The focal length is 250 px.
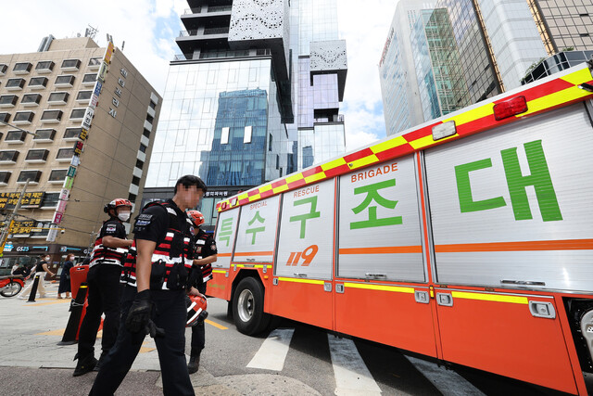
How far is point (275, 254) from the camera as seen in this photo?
462cm

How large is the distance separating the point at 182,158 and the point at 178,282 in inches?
1634

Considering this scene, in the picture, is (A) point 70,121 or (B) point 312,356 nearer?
(B) point 312,356

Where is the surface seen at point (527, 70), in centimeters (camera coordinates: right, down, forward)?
(2762, -1517, 2991)

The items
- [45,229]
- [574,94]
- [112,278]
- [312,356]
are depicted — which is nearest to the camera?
[574,94]

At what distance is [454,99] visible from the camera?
47719 mm

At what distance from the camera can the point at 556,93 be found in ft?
7.11

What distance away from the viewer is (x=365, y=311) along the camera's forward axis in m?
3.05

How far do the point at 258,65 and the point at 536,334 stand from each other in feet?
169

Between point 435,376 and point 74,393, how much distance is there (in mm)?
4030

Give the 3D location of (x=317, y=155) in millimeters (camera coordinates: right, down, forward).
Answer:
(5346, -10930, 64188)

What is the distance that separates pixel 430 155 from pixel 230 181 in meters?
37.2

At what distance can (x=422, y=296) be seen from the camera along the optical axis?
2598 millimetres

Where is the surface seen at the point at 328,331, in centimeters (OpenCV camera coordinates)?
(47, 195, 367)

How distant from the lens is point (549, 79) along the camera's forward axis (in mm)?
2250

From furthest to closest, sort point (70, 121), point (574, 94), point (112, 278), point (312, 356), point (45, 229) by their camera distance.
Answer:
point (70, 121), point (45, 229), point (312, 356), point (112, 278), point (574, 94)

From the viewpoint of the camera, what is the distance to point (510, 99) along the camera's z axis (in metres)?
2.44

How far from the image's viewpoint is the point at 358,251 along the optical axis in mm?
3336

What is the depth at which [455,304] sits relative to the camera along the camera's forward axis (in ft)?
7.84

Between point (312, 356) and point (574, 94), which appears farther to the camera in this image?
point (312, 356)

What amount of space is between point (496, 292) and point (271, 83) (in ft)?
161

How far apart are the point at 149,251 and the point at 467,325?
9.21 ft
